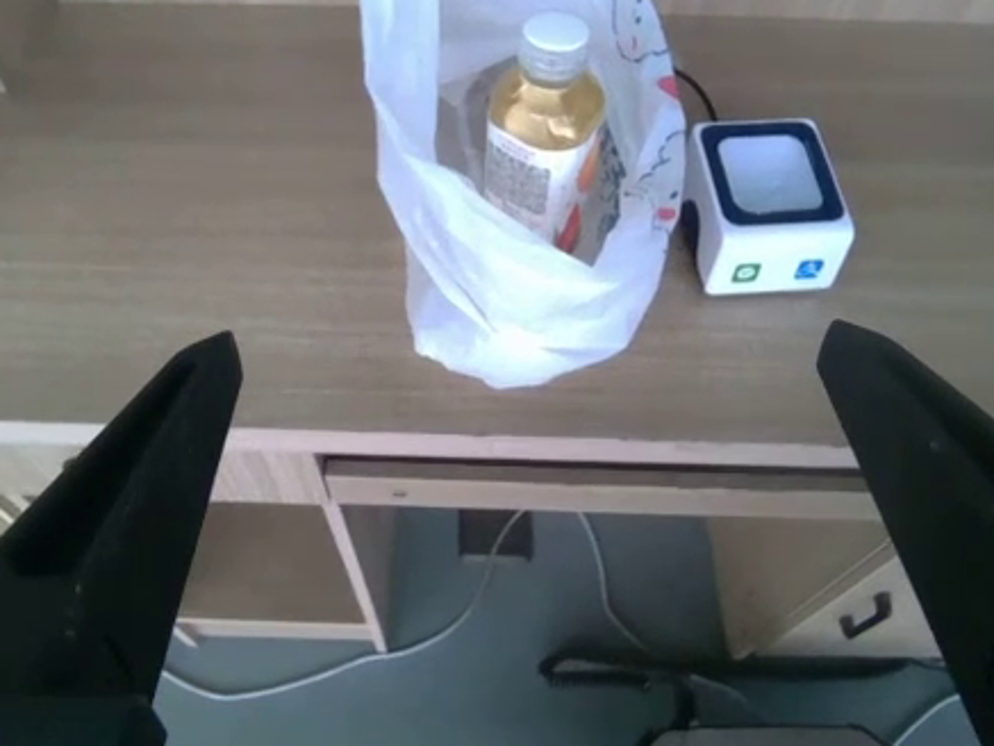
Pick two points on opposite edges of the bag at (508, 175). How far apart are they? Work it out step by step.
Real span ≈ 18.8 cm
Edges: (376, 175), (683, 175)
Span in the image = 683 - 376 = 307 px
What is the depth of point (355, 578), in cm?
80.4
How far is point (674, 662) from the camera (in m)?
1.07
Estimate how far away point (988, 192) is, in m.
0.61
